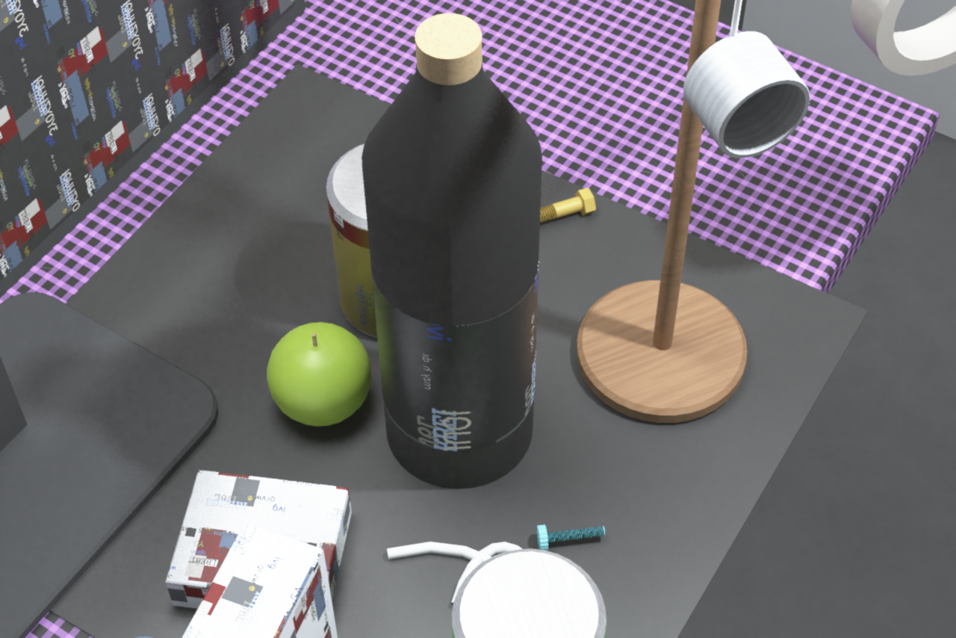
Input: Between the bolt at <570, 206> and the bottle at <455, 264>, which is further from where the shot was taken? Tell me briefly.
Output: The bolt.
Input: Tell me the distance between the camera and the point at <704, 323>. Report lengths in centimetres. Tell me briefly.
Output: 101.1 centimeters.
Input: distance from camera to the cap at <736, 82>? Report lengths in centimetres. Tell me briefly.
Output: Approximately 62.7 centimeters.
